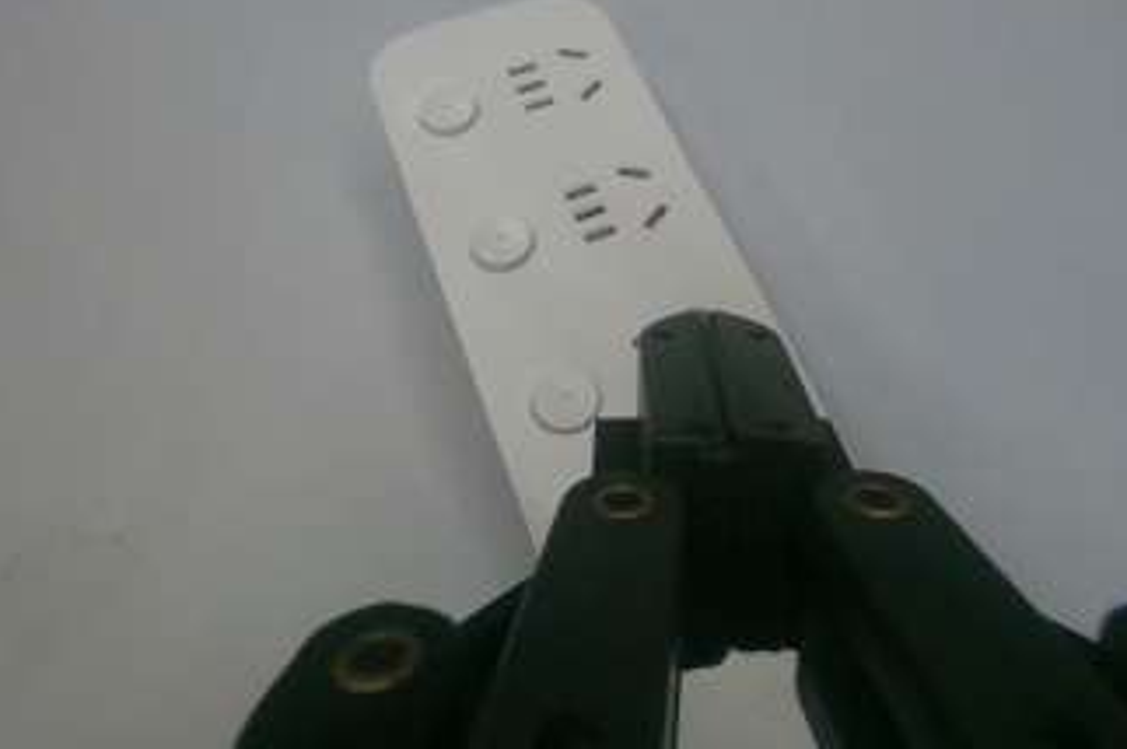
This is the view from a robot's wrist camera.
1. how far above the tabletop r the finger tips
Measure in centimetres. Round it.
About 8 centimeters.
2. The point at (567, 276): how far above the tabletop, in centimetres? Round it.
About 3 centimeters.
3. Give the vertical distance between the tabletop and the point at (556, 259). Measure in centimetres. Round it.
About 3 centimeters.
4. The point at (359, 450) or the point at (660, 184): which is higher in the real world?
The point at (660, 184).
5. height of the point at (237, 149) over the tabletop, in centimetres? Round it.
About 0 centimeters.
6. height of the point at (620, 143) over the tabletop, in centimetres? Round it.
About 3 centimeters.
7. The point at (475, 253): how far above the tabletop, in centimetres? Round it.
About 3 centimeters.
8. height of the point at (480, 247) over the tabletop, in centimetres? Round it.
About 3 centimeters.
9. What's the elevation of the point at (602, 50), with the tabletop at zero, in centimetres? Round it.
About 3 centimeters.
